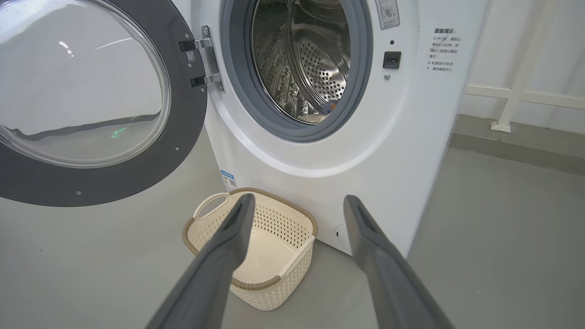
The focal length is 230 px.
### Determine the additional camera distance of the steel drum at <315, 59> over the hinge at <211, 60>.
6.5 inches

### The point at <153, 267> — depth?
22.5 inches

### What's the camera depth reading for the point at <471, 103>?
33.6 inches

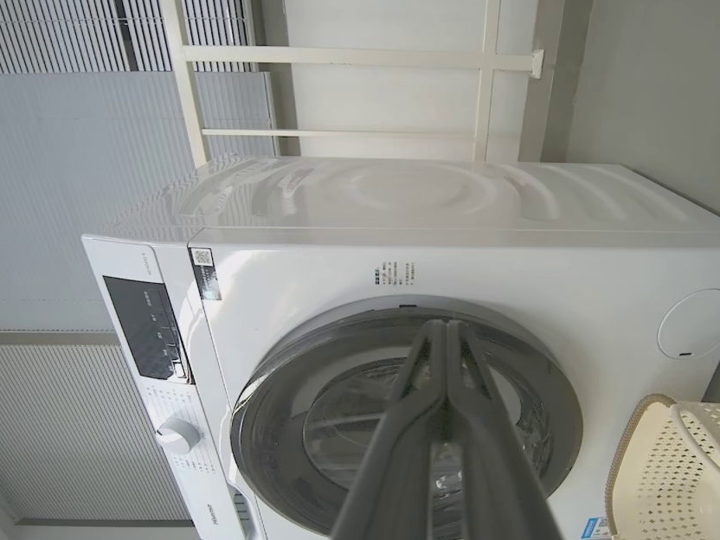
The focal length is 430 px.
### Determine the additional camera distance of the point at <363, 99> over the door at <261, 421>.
21.9 inches

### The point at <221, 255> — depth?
18.8 inches

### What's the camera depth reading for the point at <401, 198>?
22.4 inches

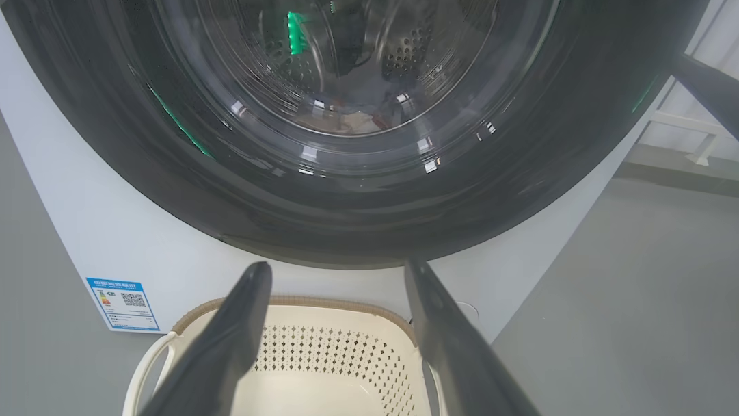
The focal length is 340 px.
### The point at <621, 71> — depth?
9.9 inches

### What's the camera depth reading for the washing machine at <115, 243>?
13.4 inches

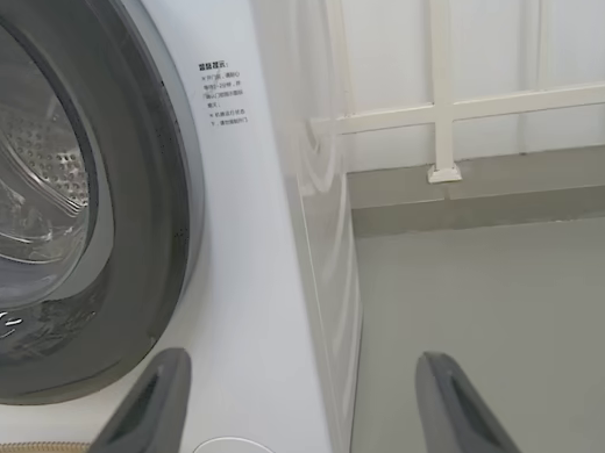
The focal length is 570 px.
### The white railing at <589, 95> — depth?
43.2 inches

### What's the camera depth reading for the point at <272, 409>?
20.7 inches

